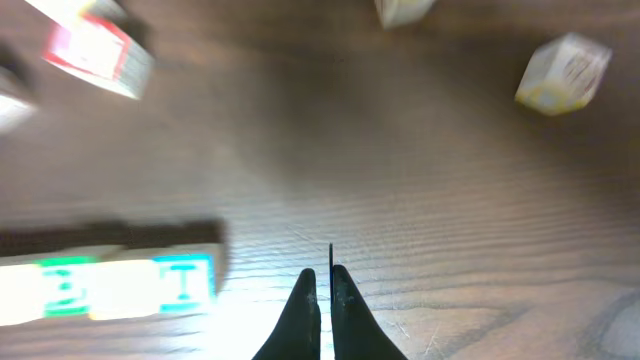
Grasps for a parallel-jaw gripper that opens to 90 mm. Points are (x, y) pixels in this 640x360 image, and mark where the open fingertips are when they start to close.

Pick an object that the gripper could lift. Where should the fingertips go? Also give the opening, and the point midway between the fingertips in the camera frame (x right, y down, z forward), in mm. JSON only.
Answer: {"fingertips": [[504, 57], [585, 108]], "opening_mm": 65, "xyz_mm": [153, -64, 215]}

